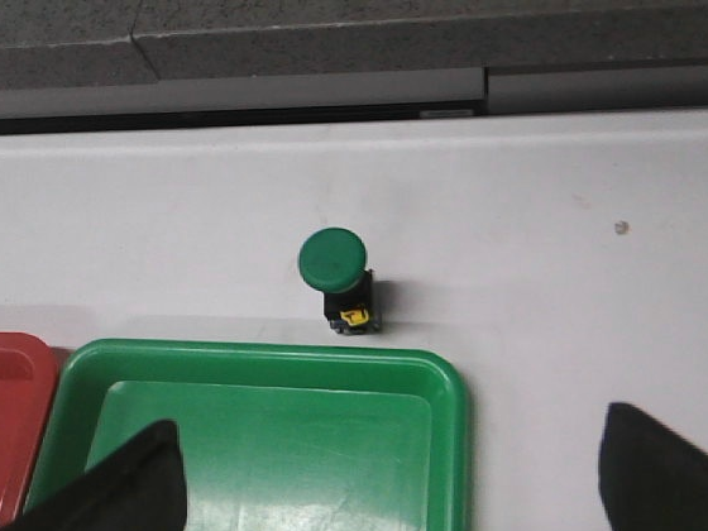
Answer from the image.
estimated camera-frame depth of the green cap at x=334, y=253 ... 33.7 cm
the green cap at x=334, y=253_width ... 3.7 cm
